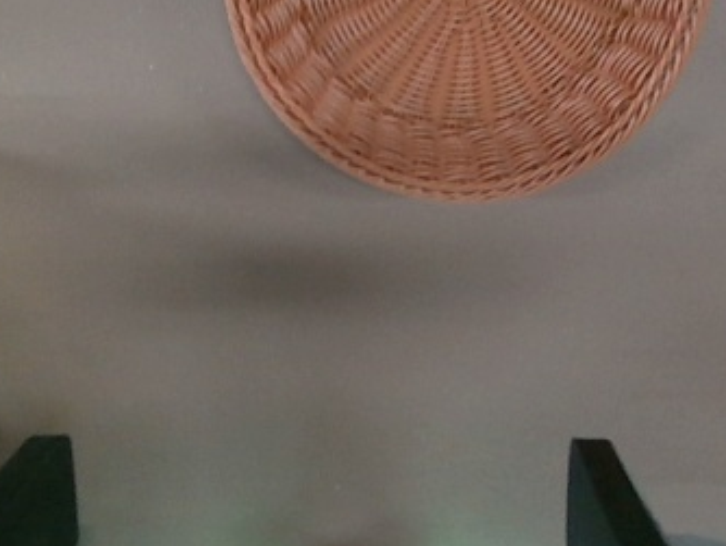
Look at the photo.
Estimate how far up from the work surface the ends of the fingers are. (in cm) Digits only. 43.0
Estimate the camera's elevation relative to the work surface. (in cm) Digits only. 57.2
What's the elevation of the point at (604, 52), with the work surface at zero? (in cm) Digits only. 1.8
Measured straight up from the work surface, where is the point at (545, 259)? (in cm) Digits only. 0.0
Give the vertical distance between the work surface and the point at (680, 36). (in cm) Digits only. 5.6
